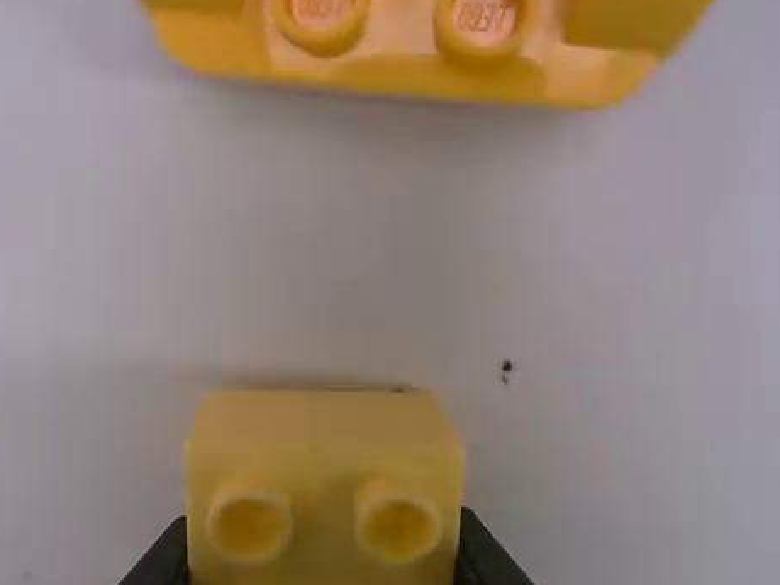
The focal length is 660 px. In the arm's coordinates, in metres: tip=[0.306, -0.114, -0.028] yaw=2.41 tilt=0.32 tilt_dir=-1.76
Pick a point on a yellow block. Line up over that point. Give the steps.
Yellow block: at (321, 441)
Spot straight below the gripper: (321, 550)
Gap right in the picture ≈ 0.003 m
Gap up in the picture ≈ 0.023 m
Picture right, in the arm's axes = (cos(yaw), sin(yaw)) = (cos(2.41), sin(2.41)) = (-0.744, 0.668)
Picture up, in the arm's axes = (-sin(yaw), cos(yaw)) = (-0.668, -0.744)
Move = gap right · picture right + gap up · picture up = 0.003 · (-0.744, 0.668) + 0.023 · (-0.668, -0.744) = (-0.018, -0.015) m
Goal = tip + move = (0.306, -0.114) + (-0.018, -0.015) = (0.288, -0.129) m
Length of the move = √((-0.018)² + (-0.015)²) = 0.023 m
Lined up to begin with (within 0.02 m)? 0.023 ≥ 0.02, so no
